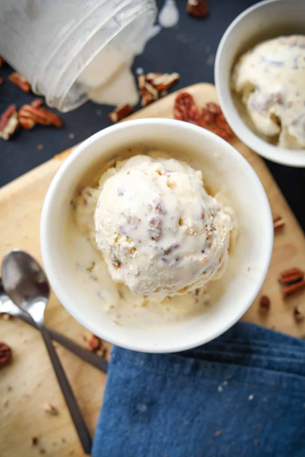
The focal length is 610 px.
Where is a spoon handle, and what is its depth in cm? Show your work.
Pixel: (67, 393)
Edges: (37, 322), (90, 452)
Size in the image = sqrt((90 - 37)^2 + (452 - 322)^2) = 140 px
Physical size ≈ 8.2 cm
Depth = focal length * physical size / size in the image = 610 * 8.2 / 140 = 35.7 cm
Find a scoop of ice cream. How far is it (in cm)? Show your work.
Pixel: (160, 226)
Edges: (120, 168), (201, 285)
Size in the image = sqrt((201 - 120)^2 + (285 - 168)^2) = 142 px
Physical size ≈ 6.8 cm
Depth = focal length * physical size / size in the image = 610 * 6.8 / 142 = 29.2 cm
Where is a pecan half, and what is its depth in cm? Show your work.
Pixel: (37, 116)
Edges: (19, 113), (62, 120)
Size in the image = sqrt((62 - 19)^2 + (120 - 113)^2) = 44 px
Physical size ≈ 2.8 cm
Depth = focal length * physical size / size in the image = 610 * 2.8 / 44 = 38.8 cm
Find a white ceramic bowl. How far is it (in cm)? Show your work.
Pixel: (218, 177)
Edges: (50, 277), (263, 191)
Size in the image = sqrt((263 - 50)^2 + (277 - 191)^2) = 230 px
Physical size ≈ 11.6 cm
Depth = focal length * physical size / size in the image = 610 * 11.6 / 230 = 30.8 cm
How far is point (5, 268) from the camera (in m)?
0.356
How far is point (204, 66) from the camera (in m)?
0.399
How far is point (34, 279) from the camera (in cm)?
36.0
